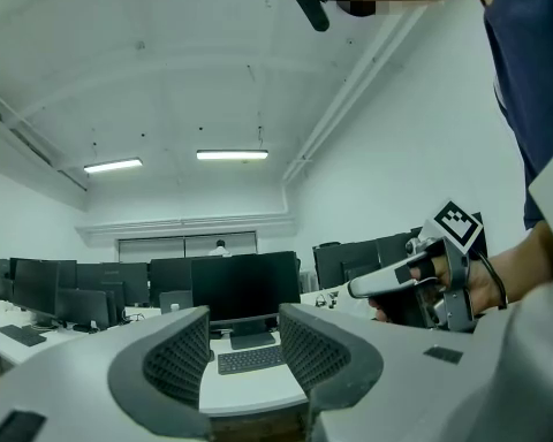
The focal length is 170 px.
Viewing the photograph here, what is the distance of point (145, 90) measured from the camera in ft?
5.260

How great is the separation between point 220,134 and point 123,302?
116.54 inches

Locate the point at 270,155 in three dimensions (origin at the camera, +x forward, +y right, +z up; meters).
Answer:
(3.751, -0.113, 1.453)

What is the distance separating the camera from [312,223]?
3655 mm

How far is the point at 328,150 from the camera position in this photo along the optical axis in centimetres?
295.2

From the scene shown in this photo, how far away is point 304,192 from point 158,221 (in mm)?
3239

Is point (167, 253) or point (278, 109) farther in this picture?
point (167, 253)

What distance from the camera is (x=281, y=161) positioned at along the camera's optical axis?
4024 mm

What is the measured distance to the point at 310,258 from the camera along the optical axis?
12.394 ft

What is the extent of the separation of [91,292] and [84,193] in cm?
428.1

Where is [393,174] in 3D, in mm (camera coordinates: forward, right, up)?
(1866, 1370, 529)

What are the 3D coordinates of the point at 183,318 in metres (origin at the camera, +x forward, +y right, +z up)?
(0.080, -0.050, -0.056)

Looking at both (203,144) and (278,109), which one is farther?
(203,144)

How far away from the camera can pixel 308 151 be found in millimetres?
2964

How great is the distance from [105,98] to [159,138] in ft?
3.874

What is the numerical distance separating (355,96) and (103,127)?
379.7 centimetres

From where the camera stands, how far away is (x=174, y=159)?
315.0 cm

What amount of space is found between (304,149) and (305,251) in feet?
7.186

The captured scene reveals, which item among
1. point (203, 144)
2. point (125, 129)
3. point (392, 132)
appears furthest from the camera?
point (203, 144)

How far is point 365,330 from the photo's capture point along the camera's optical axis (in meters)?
0.065

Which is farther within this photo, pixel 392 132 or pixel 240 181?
pixel 240 181

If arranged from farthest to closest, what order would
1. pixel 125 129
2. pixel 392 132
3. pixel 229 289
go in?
pixel 125 129, pixel 392 132, pixel 229 289

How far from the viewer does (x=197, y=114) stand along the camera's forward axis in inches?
91.13
